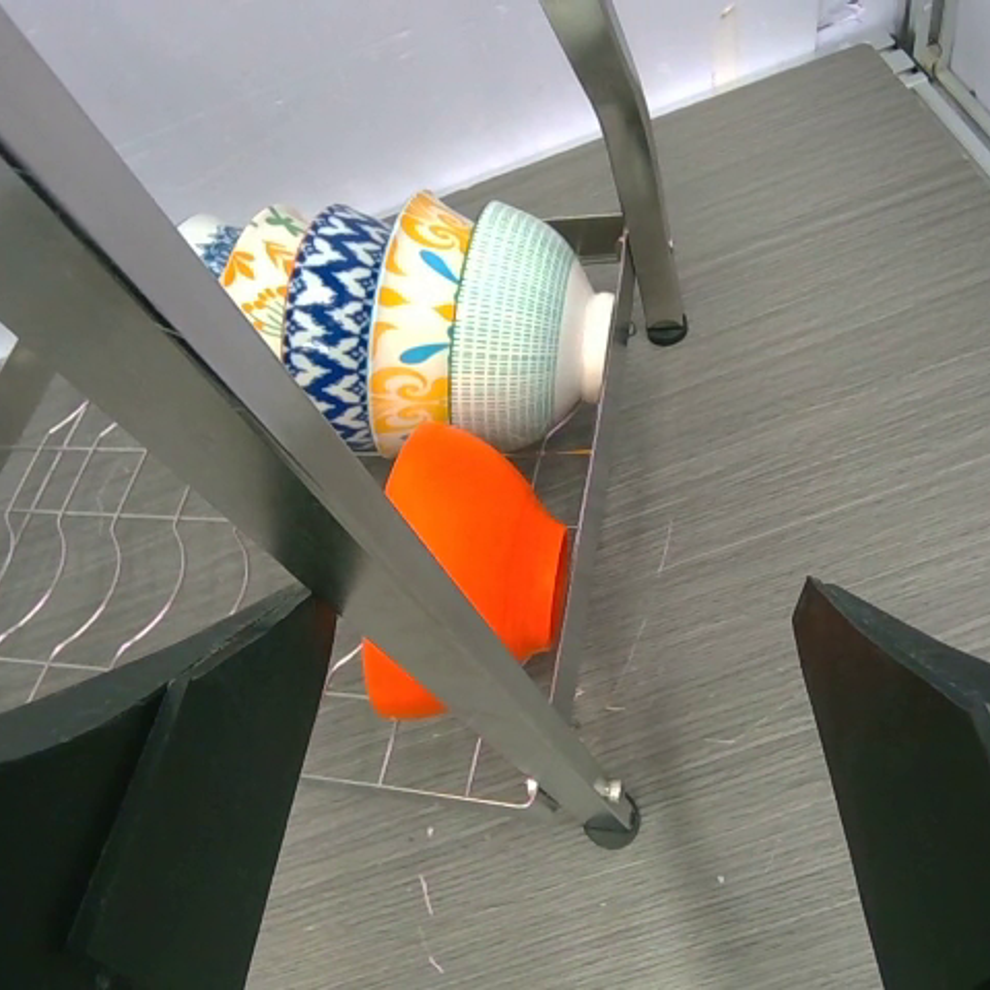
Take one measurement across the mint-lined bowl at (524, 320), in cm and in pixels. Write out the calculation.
Actual size ≈ 5.5 cm
Edge pixels: (455, 314), (583, 348)
Size in the image = √((583 − 455)² + (348 − 314)²) = 132 px
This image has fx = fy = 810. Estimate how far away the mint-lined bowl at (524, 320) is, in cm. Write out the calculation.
Distance from the camera = focal length × actual size ÷ size in the image = 810 × 5.5 ÷ 132 = 33.8 cm
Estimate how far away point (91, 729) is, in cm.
8.0
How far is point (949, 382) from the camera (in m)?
0.39
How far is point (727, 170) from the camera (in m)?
0.51
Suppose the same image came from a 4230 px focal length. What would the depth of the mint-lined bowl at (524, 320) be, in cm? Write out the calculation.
Distance from the camera = focal length × actual size ÷ size in the image = 4230 × 5.5 ÷ 132 = 176.2 cm
